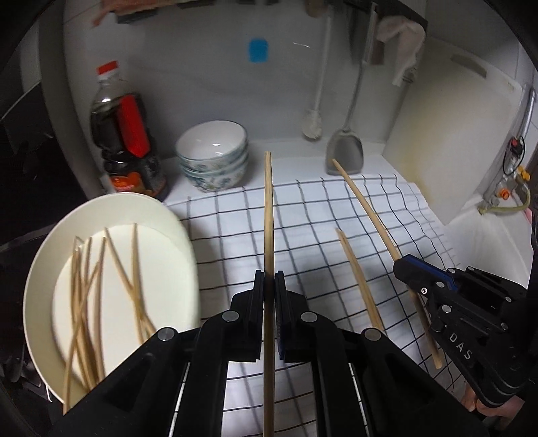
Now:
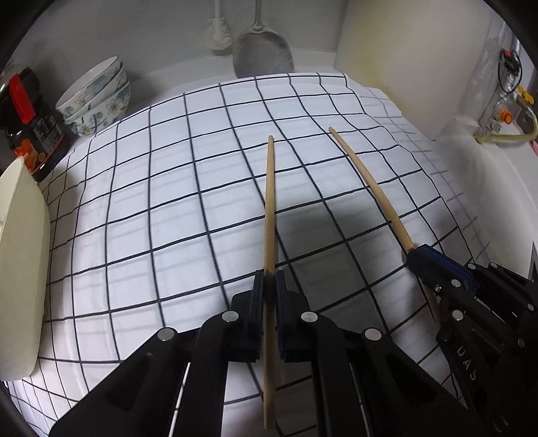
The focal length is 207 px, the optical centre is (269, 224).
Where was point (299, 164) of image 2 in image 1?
[375, 251]
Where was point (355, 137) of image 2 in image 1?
[401, 231]
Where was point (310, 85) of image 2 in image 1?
[376, 186]
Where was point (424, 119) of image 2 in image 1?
[442, 210]
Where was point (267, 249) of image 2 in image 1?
[367, 299]
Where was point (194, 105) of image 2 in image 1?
[307, 194]
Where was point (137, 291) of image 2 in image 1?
hidden
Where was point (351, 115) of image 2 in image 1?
[398, 211]
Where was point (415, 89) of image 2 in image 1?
[439, 188]
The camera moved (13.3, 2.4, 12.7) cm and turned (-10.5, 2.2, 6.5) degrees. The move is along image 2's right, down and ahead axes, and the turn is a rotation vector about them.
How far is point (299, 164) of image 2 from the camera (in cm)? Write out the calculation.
Match in image 1: (375, 251)
Lens distortion: too large to triangulate
Estimated depth ~ 18.1 cm
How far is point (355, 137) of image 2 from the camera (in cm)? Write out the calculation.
Match in image 1: (401, 231)
Lens distortion: too large to triangulate
Estimated depth ~ 20.5 cm
